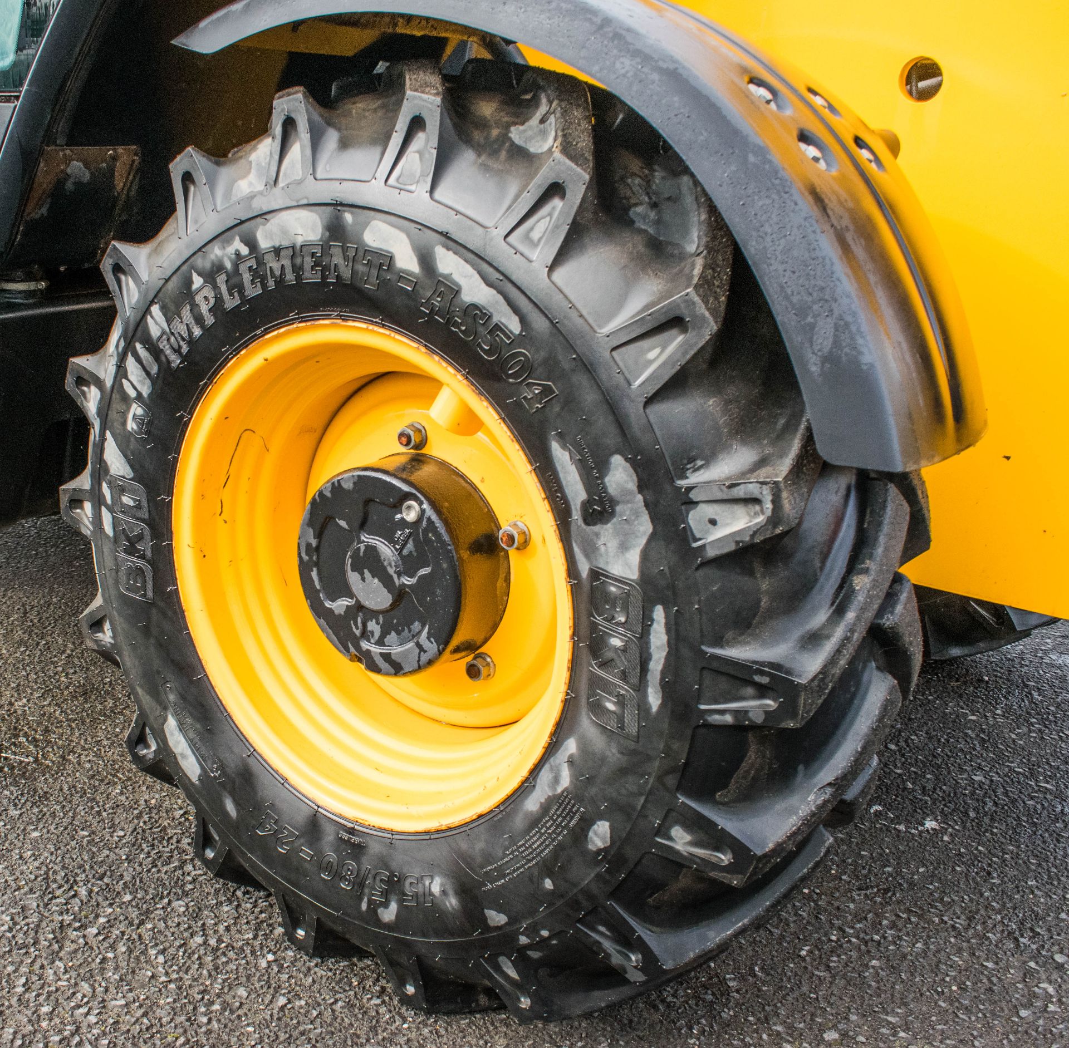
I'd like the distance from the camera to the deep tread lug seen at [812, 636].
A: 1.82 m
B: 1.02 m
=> A
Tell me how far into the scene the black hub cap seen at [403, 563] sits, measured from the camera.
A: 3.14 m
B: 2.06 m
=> B
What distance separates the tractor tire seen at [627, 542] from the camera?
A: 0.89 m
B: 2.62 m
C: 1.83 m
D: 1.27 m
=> C
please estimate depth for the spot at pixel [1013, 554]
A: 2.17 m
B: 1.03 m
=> A
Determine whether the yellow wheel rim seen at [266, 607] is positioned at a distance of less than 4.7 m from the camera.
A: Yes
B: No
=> A
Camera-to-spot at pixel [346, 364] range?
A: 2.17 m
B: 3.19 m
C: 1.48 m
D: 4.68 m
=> A
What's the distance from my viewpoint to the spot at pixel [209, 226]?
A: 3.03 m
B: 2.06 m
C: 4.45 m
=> B
